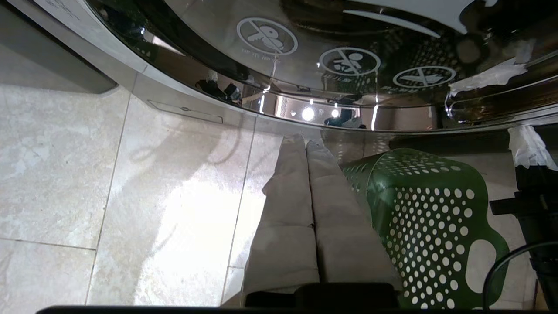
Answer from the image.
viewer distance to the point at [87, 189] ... 72.7 centimetres
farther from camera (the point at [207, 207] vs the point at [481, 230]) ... The point at [207, 207]
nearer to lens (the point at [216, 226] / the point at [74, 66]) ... The point at [74, 66]
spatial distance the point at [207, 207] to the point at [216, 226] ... 5.7 centimetres
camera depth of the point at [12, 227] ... 70.1 centimetres
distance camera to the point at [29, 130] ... 71.0 centimetres
